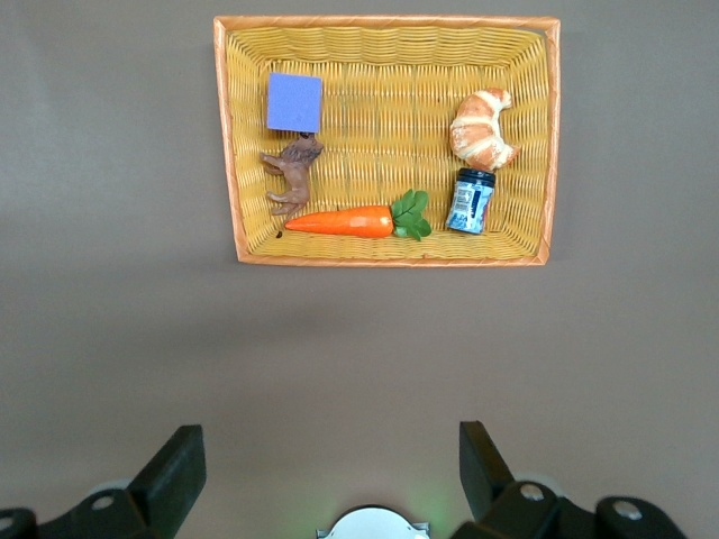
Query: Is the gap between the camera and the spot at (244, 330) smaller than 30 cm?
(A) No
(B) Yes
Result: (A)
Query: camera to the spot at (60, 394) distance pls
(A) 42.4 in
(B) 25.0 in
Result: (B)
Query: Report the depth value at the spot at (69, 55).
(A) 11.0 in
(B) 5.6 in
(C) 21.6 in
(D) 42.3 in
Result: (C)
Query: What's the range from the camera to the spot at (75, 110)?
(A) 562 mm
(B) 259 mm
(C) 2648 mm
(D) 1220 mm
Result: (A)
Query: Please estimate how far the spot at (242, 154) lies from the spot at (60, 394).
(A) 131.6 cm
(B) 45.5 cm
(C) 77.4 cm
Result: (B)
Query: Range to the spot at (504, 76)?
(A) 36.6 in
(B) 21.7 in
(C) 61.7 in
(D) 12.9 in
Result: (B)
